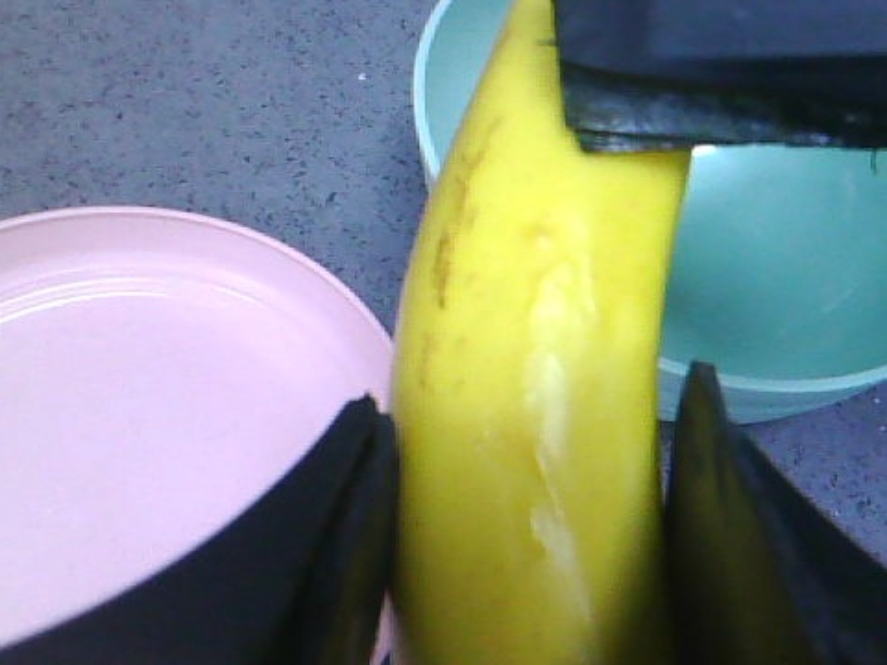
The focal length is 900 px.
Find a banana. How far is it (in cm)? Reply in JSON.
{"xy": [527, 592], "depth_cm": 11.0}
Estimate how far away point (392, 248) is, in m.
0.36
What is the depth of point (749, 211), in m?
0.37
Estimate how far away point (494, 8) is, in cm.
32.5
